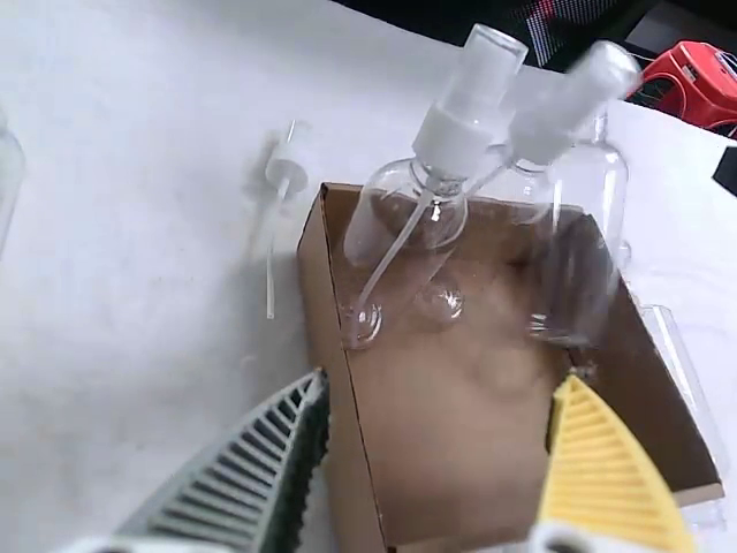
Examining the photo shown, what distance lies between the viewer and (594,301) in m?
0.27

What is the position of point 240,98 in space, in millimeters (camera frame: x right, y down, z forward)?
(-81, -111, 323)

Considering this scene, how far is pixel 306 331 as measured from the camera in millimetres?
246

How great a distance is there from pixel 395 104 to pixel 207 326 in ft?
0.73

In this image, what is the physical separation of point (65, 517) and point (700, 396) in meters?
0.33

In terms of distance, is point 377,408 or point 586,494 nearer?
point 586,494

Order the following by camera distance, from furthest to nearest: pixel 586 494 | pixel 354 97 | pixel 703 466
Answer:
pixel 354 97, pixel 703 466, pixel 586 494

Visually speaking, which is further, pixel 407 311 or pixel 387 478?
pixel 407 311

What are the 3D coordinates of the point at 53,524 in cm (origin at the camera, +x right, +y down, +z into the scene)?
(-10.8, 8.4, 17.7)

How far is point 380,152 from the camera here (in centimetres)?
33.9

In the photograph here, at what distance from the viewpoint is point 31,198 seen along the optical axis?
0.24m

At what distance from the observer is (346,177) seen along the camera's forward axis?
0.32 meters

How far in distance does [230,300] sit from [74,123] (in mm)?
129

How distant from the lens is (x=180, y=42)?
33.3 centimetres

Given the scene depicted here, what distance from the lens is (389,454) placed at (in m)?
0.23

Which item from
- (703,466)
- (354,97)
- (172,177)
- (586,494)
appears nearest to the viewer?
(586,494)

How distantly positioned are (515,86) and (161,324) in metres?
0.35

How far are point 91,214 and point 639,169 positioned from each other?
400 mm

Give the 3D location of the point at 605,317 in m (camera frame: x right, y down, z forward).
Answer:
(0.121, 0.020, 0.269)

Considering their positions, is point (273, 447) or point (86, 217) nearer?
point (273, 447)

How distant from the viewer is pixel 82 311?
21.9cm

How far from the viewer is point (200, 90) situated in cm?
31.6

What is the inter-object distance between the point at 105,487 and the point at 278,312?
99mm
